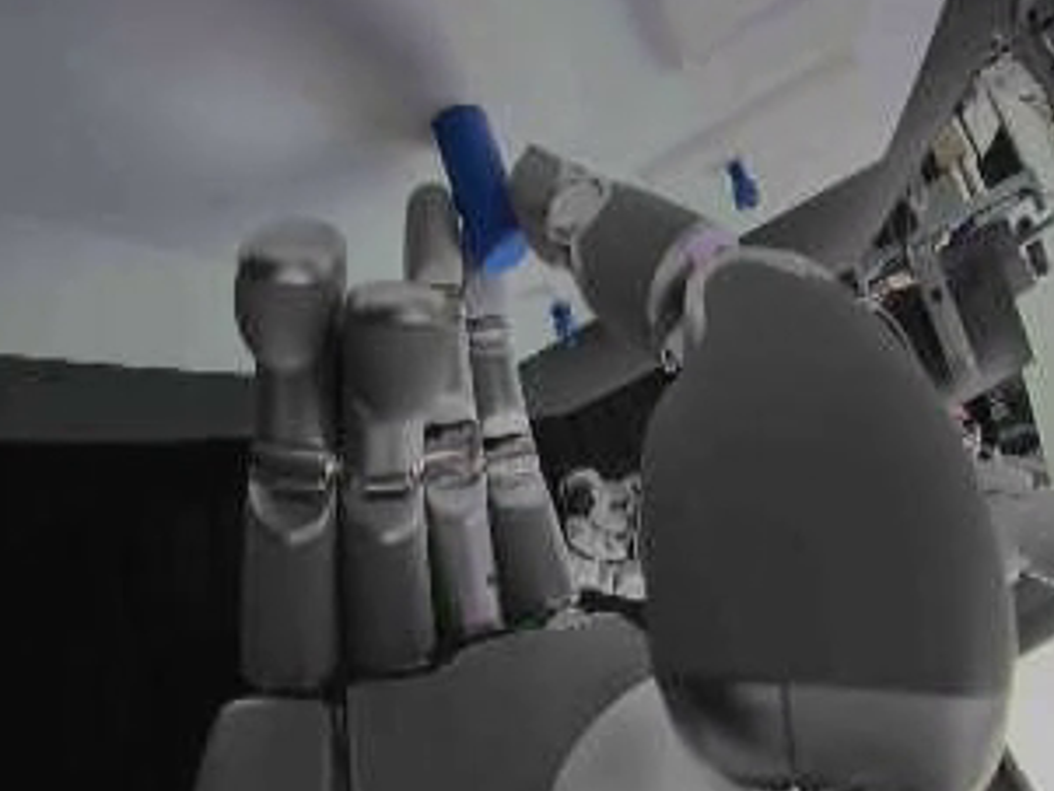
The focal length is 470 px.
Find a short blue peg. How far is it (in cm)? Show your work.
Pixel: (474, 187)
Edges: (458, 108), (500, 270)
Size in the image = √((500 - 458)² + (270 - 108)²) = 167 px
Real size ≈ 4.4 cm
Depth = focal length · real size / size in the image = 470 · 4.4 / 167 = 12.4 cm
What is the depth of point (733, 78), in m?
0.170
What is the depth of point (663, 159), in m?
0.208
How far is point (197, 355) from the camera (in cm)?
18.9
